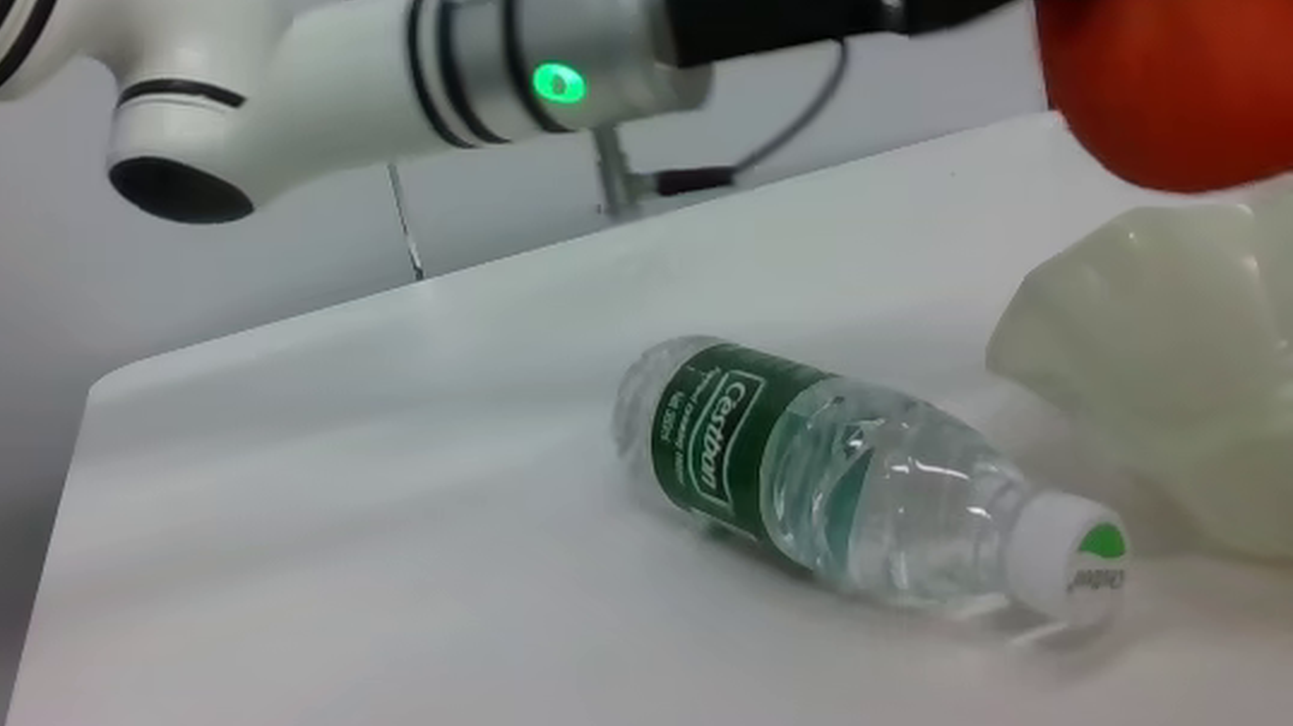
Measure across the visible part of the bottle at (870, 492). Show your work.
Physical span ≈ 6.1 cm
Edges: (842, 590), (899, 393)
Span in pixels = √((899 − 842)² + (590 − 393)²) = 205 px
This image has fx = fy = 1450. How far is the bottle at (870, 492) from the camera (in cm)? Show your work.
Depth = focal length × physical span ÷ span in pixels = 1450 × 6.1 ÷ 205 = 43.1 cm
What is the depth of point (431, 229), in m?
0.870
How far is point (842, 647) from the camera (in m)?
0.423
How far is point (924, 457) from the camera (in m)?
0.420
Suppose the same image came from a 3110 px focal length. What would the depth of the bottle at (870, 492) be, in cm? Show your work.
Depth = focal length × physical span ÷ span in pixels = 3110 × 6.1 ÷ 205 = 92.5 cm
